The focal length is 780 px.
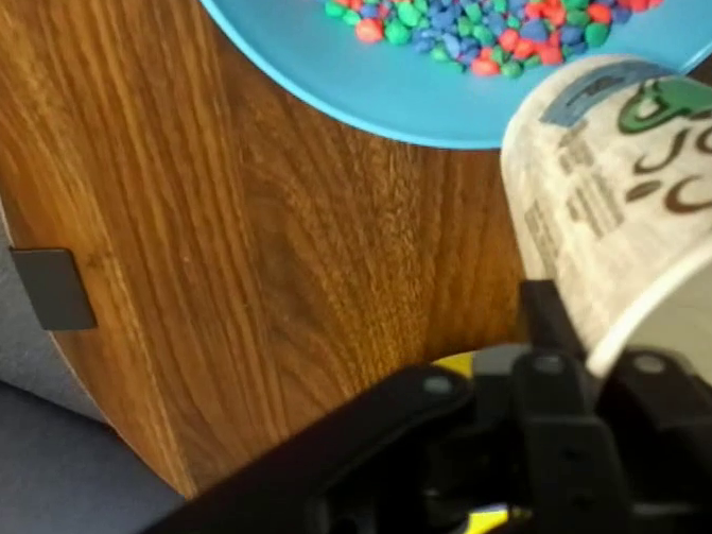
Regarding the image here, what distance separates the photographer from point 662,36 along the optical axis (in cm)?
23.0

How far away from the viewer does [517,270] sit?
0.362 meters

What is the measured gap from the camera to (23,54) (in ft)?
0.993

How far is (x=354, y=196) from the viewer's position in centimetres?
33.9

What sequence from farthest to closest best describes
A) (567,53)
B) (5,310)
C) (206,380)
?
(5,310) → (206,380) → (567,53)

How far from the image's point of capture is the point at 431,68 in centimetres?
25.4

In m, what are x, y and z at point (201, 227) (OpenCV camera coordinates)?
(-0.069, -0.018, 0.353)

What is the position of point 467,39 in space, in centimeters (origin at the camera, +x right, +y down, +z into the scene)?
(3.7, -7.4, 25.1)

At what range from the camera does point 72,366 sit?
0.415m

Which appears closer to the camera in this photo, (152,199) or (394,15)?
(394,15)

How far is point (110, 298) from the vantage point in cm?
38.3

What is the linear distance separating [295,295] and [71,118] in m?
0.126

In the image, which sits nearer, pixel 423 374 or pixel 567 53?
pixel 423 374

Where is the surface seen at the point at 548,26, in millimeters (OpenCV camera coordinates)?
(61, -77, 242)

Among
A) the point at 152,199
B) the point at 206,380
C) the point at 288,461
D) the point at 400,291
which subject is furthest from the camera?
the point at 206,380

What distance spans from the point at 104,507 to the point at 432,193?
4.115 ft

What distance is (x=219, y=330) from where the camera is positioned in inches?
15.54

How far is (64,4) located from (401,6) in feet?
0.416

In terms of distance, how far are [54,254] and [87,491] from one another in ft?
3.804

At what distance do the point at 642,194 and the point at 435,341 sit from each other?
257 mm

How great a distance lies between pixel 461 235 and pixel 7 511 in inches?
48.32

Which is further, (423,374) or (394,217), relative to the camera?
(394,217)

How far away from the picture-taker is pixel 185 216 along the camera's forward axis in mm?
349
